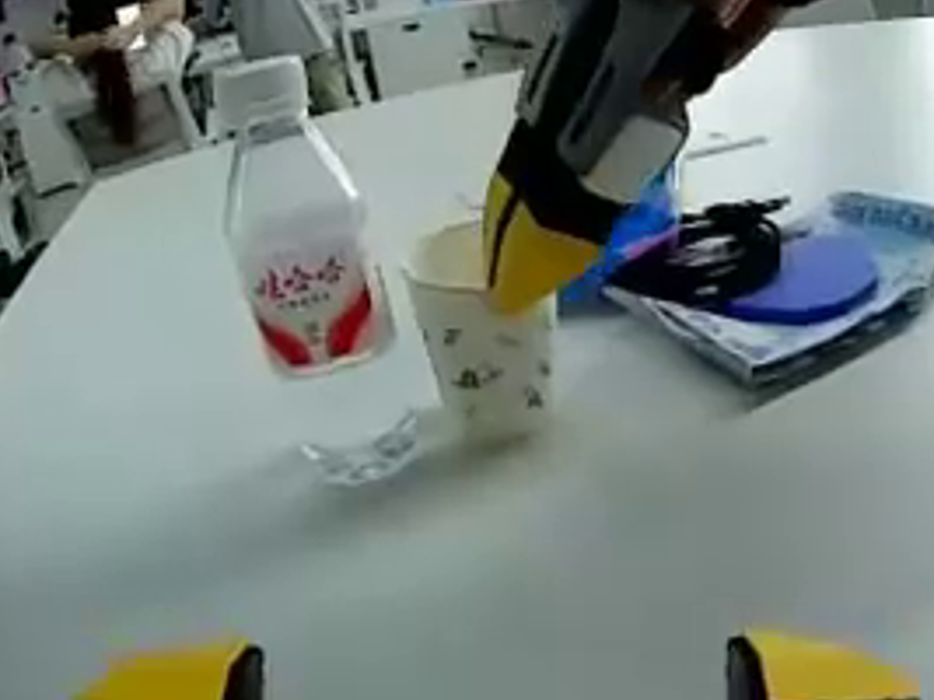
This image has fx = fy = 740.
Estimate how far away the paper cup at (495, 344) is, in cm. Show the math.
Real size ≈ 9.6 cm
Endpoints: (458, 226), (524, 433)
Apparent size = √((524 - 458)² + (433 - 226)²) = 217 px
Depth = focal length · real size / apparent size = 740 · 9.6 / 217 = 32.7 cm
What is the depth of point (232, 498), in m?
0.314
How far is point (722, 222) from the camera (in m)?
0.443
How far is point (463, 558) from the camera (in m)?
0.264
